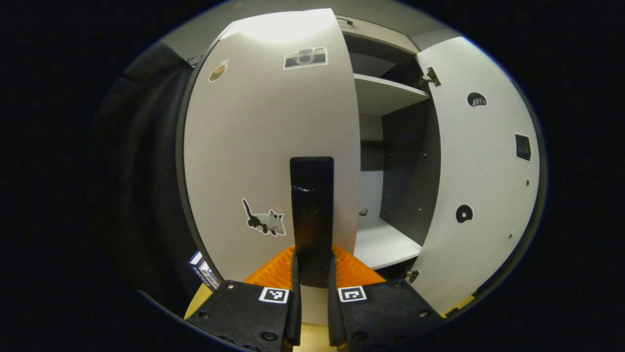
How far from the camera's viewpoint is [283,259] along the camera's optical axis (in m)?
0.105

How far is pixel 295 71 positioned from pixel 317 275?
0.223m

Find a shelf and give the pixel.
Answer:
(388, 93)

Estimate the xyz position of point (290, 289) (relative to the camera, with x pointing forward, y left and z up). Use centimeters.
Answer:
(6.6, 1.2, -7.1)

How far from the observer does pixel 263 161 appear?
0.513ft

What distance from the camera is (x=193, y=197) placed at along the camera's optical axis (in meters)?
0.162

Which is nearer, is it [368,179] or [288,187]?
[288,187]

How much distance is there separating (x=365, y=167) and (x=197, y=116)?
1.490 feet

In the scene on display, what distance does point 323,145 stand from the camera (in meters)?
0.145

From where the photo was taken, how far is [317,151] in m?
0.146

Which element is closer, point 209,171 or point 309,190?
point 309,190

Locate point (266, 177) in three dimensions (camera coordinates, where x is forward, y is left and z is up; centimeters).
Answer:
(15.8, 4.8, 0.1)

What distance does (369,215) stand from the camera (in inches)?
19.70

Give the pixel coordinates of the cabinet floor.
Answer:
[385, 244]

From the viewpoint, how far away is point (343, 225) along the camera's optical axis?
0.503 ft

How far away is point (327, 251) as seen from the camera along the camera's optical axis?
102 mm

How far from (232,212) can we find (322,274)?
12.7 cm

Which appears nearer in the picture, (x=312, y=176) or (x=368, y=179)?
(x=312, y=176)
